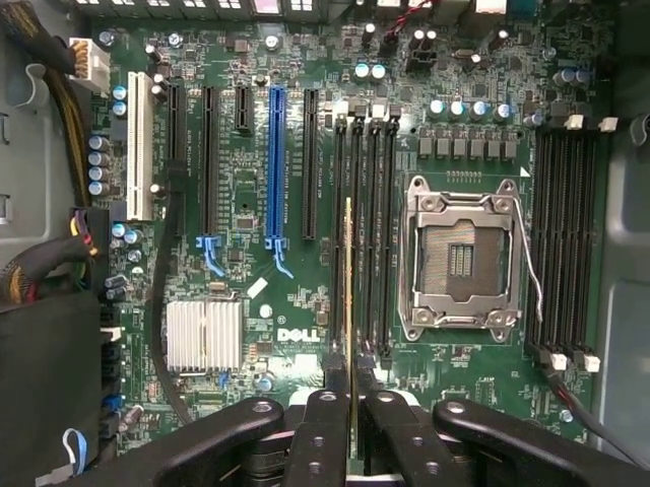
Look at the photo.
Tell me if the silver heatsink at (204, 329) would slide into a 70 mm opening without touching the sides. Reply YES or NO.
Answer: YES
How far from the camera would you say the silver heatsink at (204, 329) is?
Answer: 244 mm
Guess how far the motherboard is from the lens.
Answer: 246 mm
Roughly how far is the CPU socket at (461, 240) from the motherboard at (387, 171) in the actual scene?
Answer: 63 mm
